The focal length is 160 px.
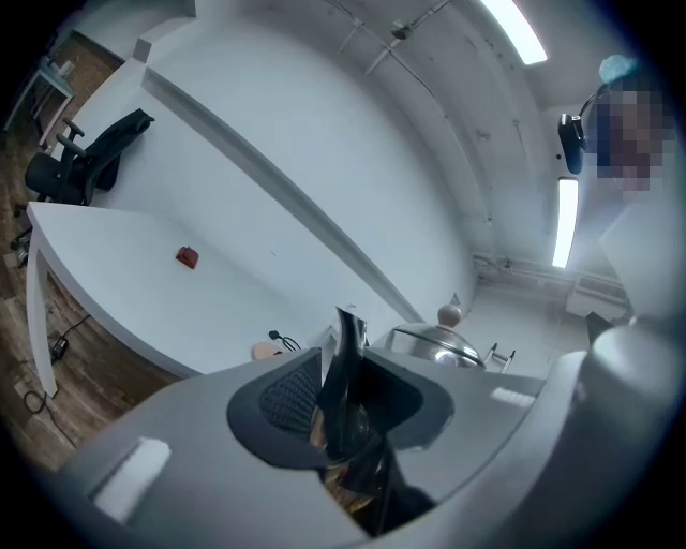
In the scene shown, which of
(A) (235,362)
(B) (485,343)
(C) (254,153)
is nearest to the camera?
(A) (235,362)

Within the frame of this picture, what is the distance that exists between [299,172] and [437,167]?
5.809ft

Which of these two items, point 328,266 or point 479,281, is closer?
point 328,266

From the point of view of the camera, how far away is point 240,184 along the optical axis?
98.7cm

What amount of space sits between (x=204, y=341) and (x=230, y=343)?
7.8 centimetres

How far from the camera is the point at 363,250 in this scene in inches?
55.49

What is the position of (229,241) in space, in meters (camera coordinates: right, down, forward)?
(-0.833, -0.230, 1.035)

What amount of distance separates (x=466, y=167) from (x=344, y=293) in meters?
2.05

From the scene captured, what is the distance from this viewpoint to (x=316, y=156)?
1073mm

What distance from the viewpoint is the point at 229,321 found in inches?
17.32

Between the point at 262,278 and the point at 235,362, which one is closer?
the point at 235,362

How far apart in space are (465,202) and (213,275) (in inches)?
109.20

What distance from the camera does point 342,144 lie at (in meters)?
1.14

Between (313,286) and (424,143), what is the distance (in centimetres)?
211.0

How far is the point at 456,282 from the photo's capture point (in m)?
2.32

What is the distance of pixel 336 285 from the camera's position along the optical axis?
4.937ft

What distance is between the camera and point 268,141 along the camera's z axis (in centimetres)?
89.7

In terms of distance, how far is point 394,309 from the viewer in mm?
1939

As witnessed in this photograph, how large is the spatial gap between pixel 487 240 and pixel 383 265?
2.01 m

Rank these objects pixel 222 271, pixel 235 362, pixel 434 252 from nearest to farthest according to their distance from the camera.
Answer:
pixel 235 362, pixel 222 271, pixel 434 252

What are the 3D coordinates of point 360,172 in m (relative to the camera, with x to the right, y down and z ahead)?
(0.148, -0.871, 1.257)

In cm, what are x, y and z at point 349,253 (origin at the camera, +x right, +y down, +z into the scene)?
(6.1, -18.3, 150.4)

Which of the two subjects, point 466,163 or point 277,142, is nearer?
point 277,142
